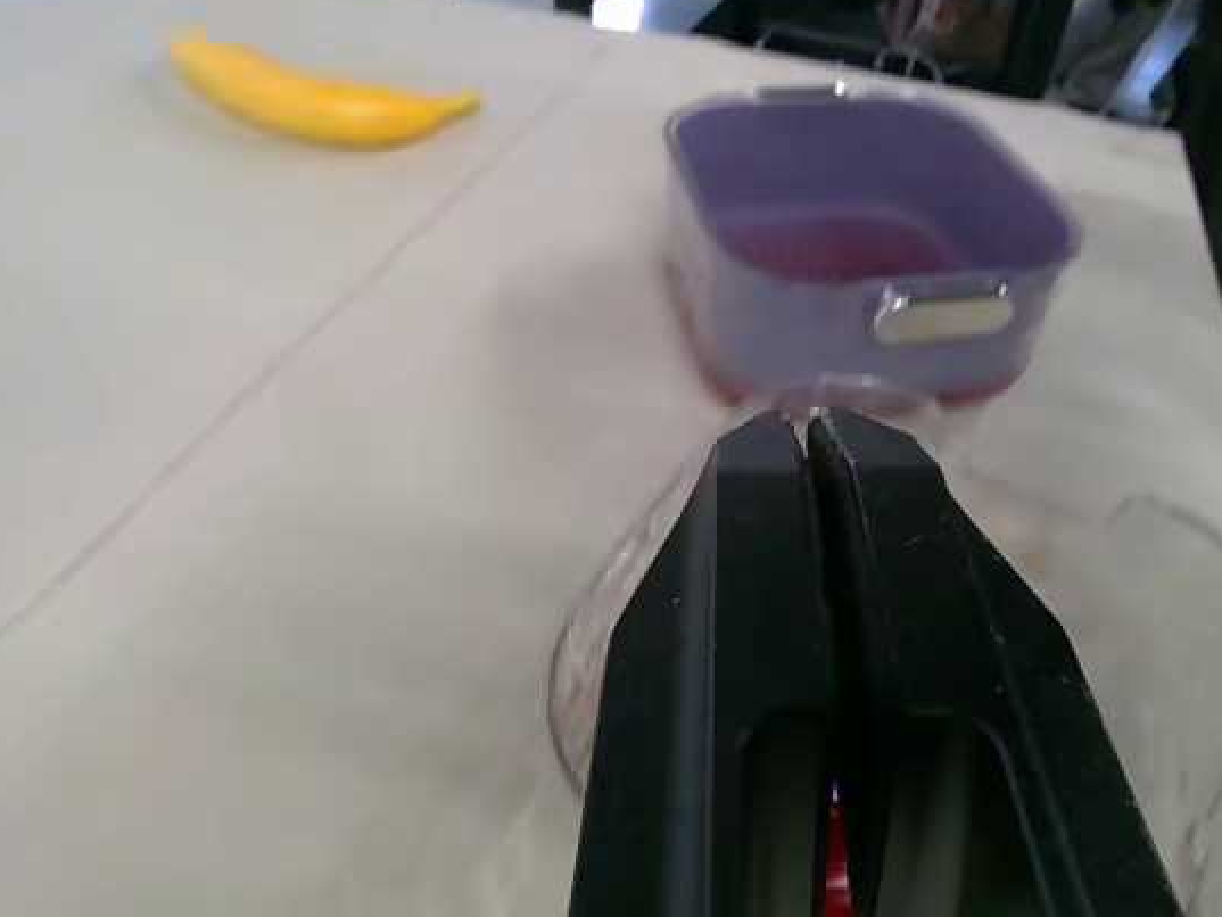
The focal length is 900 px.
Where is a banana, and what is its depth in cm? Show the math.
Location: (331, 110)
Edges: (180, 69), (438, 126)
Size in the image = sqrt((438 - 180)^2 + (126 - 69)^2) = 264 px
Physical size ≈ 14.9 cm
Distance from the camera = focal length * physical size / size in the image = 900 * 14.9 / 264 = 50.8 cm
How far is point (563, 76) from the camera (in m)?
0.58
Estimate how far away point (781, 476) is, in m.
0.08
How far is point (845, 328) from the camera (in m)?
0.32
